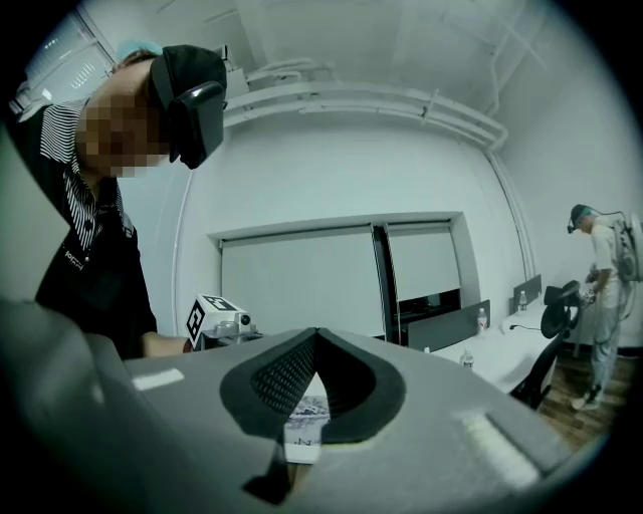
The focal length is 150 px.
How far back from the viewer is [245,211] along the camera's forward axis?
3.541ft

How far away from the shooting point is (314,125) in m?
1.248

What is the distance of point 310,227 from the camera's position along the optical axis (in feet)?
3.743

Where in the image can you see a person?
[603, 290]

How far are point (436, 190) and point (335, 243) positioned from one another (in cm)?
98.9

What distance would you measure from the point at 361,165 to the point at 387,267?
0.862 metres

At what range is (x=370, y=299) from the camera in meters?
1.046

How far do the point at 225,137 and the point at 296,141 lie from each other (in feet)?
2.637

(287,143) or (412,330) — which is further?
(287,143)

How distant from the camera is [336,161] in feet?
3.737

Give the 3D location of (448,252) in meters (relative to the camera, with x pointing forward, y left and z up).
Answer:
(1.123, -1.141, 0.020)

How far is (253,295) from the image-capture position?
1.080 m

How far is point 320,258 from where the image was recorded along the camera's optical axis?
1.121m

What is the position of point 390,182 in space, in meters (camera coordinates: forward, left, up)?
(1.077, -0.552, 0.574)

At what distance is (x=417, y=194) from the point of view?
1044 millimetres

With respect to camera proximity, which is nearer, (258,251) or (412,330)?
(412,330)

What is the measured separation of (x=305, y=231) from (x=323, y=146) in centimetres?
79.5
